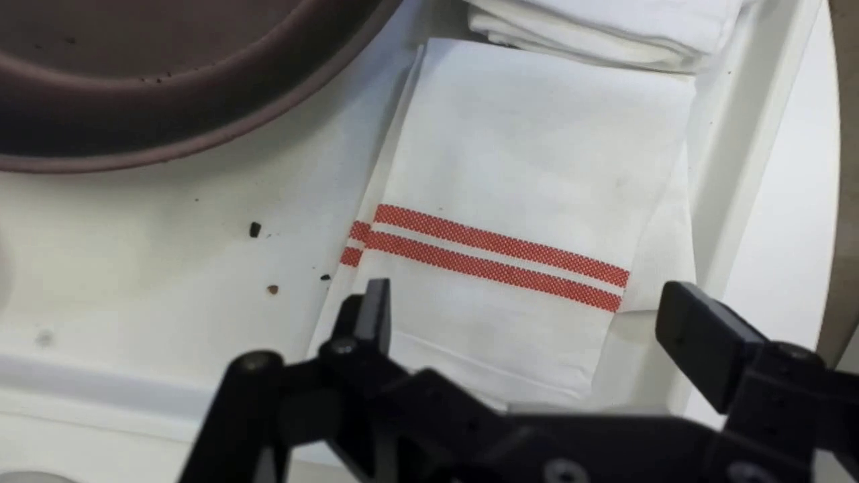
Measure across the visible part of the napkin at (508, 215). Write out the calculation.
Physical span ≈ 13.6 cm
Opposite edges: (388, 174), (634, 258)
Span in the image = √((634 − 388)² + (258 − 174)²) = 260 px
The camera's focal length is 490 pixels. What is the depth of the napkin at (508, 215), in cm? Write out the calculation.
Depth = focal length × physical span / span in the image = 490 × 13.6 / 260 = 25.6 cm
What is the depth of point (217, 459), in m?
0.08
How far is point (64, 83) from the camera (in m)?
0.23
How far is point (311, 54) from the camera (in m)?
0.22
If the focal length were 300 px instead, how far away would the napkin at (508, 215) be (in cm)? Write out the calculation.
Depth = focal length × physical span / span in the image = 300 × 13.6 / 260 = 15.7 cm
